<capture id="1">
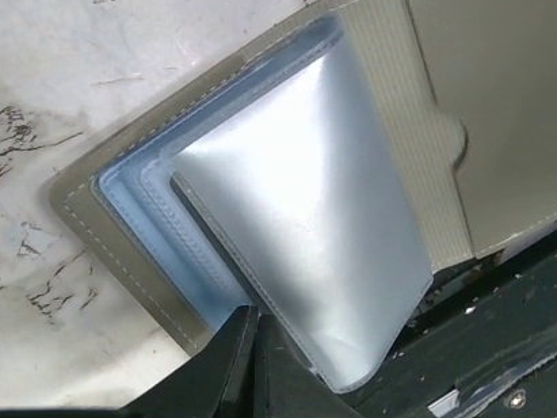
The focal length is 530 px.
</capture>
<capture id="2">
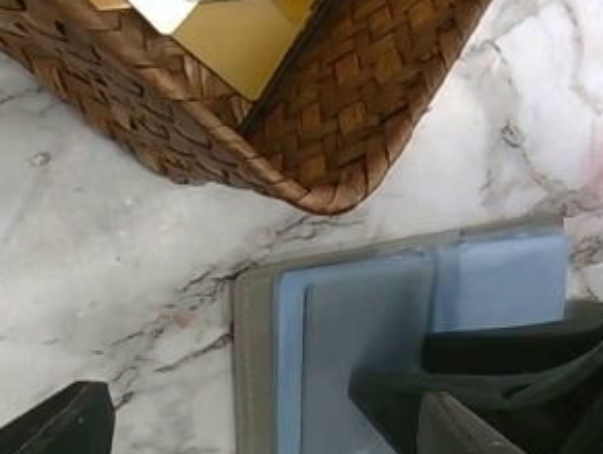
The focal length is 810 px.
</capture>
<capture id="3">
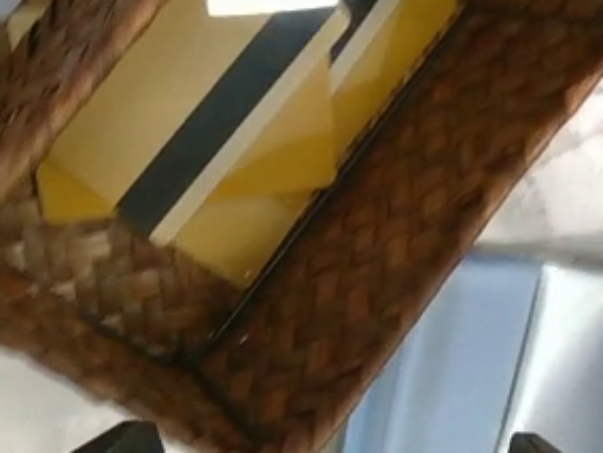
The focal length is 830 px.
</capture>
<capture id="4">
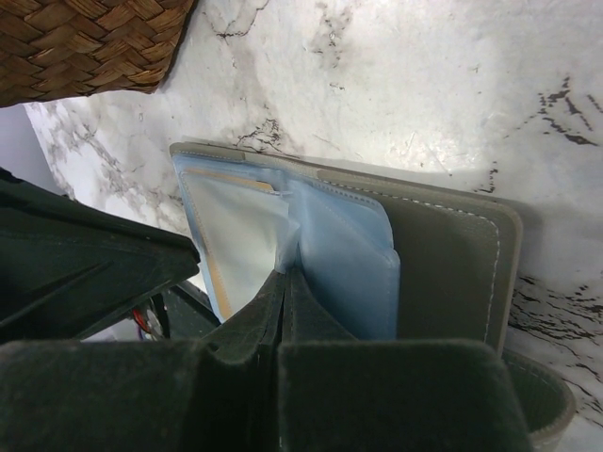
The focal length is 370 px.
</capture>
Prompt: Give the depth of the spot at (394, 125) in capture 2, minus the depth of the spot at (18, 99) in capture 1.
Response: 7.9 centimetres

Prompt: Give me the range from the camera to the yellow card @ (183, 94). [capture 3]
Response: Around 23.9 centimetres

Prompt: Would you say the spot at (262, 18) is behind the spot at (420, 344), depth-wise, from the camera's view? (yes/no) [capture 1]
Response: No

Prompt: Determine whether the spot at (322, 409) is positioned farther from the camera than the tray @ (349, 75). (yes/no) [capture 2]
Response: Yes

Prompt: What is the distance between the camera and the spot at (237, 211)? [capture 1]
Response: Around 13.3 centimetres

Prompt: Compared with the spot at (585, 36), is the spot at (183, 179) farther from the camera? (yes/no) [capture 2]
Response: No

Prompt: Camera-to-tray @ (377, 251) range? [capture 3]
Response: Around 22.8 centimetres

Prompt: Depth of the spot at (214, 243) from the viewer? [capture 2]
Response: Around 26.4 centimetres

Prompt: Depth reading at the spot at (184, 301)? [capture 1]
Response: Around 14.3 centimetres

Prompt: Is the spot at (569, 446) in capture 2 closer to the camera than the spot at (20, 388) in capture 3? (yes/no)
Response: Yes

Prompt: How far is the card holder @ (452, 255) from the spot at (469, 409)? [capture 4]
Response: Around 6.9 centimetres

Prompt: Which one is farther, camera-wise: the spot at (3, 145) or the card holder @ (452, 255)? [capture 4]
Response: The spot at (3, 145)

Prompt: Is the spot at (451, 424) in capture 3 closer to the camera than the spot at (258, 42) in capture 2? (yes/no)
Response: No

